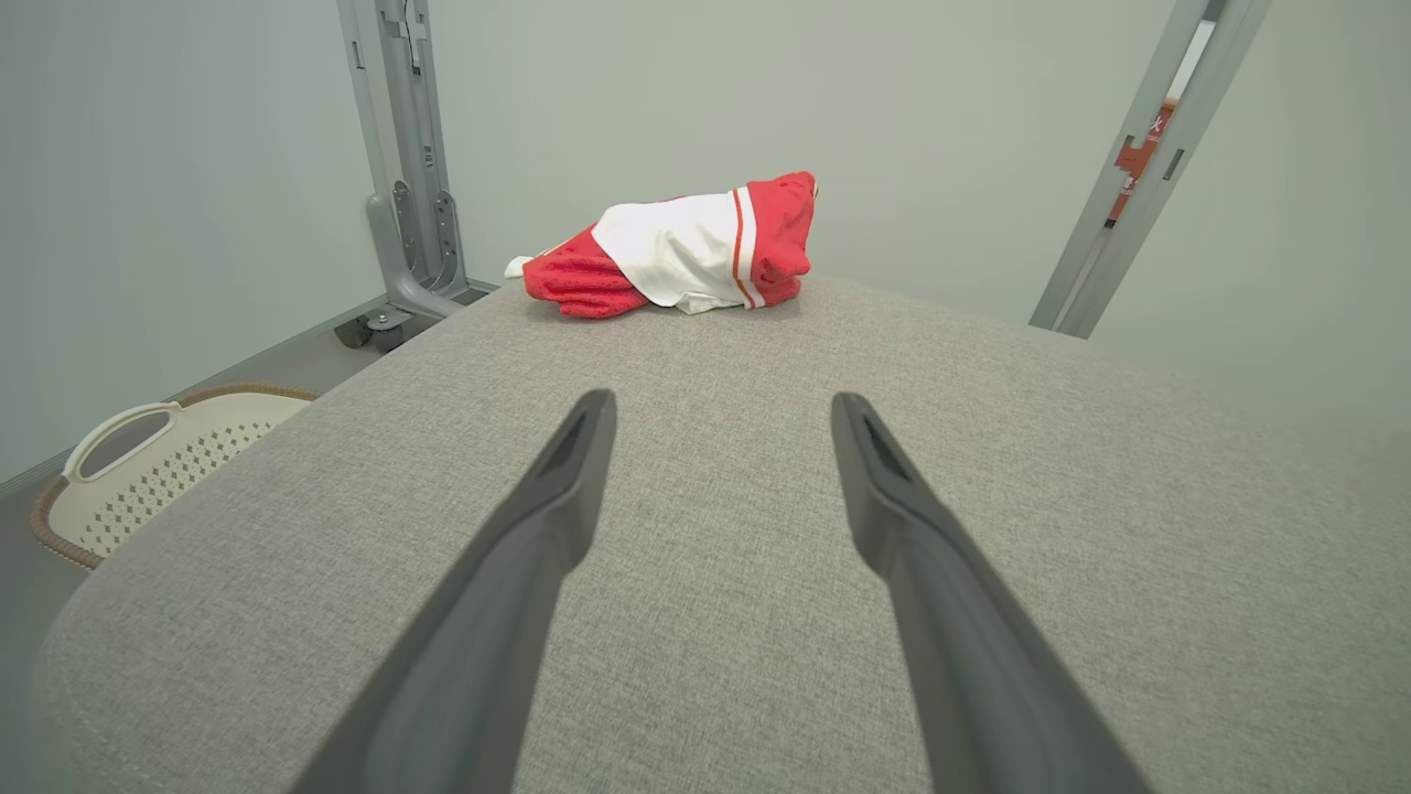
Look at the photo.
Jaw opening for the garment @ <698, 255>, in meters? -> 0.078 m
